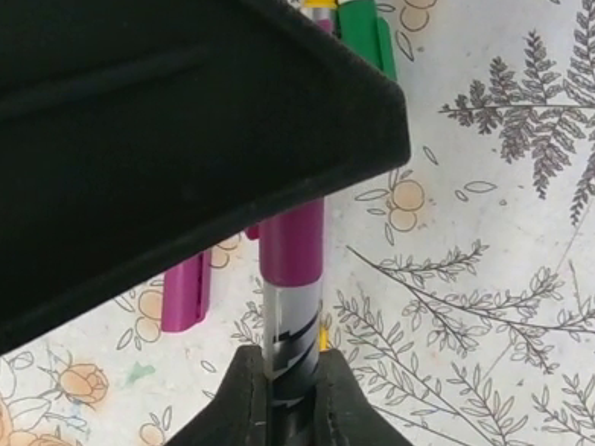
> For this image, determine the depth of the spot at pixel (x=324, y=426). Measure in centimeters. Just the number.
10.0
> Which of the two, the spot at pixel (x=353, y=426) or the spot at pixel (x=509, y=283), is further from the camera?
spot at pixel (x=509, y=283)
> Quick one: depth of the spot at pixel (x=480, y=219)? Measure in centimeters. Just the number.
20.5
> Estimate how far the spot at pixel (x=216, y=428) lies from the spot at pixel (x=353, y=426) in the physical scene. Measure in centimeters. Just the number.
2.0
